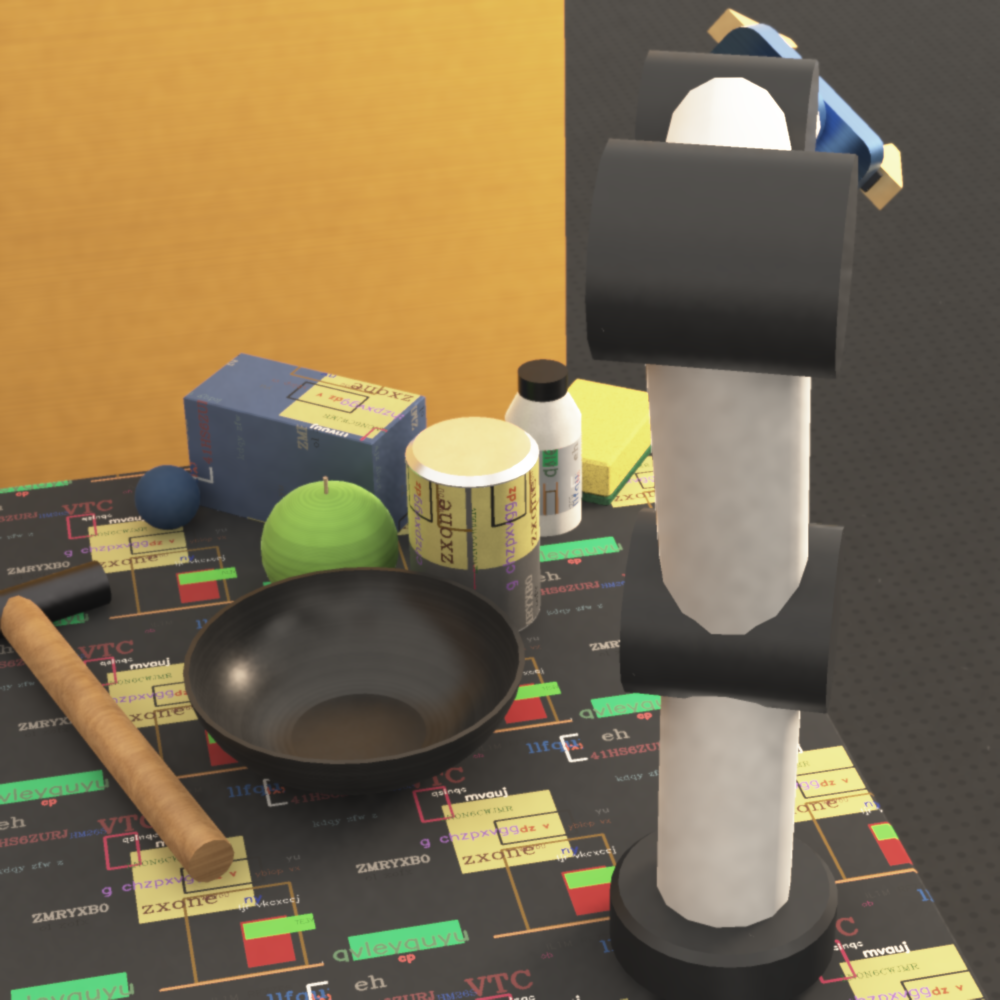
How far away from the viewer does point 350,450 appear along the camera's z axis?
1405 millimetres

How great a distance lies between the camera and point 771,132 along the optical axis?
103.6cm

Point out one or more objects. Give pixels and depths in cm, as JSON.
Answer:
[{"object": "bowl", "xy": [354, 678], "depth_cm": 131.6}, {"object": "box", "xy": [296, 436], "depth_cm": 142.0}]

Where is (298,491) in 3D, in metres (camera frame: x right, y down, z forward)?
(-0.115, -0.005, 1.364)

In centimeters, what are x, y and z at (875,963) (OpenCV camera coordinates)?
(17.6, 21.8, 112.1)

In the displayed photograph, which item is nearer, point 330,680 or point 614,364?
point 330,680

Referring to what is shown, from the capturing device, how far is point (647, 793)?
1233mm

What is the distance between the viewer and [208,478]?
1.47 meters

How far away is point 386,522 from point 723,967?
1.259 feet

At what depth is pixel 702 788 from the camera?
1055 mm

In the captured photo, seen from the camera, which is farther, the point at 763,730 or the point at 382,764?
the point at 382,764

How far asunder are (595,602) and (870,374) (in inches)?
87.86

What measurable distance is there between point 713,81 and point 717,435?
1.234ft

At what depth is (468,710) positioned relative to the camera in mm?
1278

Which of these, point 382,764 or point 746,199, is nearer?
point 746,199

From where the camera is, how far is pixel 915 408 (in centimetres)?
345.7

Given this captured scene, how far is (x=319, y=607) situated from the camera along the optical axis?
4.349ft

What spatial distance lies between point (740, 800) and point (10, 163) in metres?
0.89
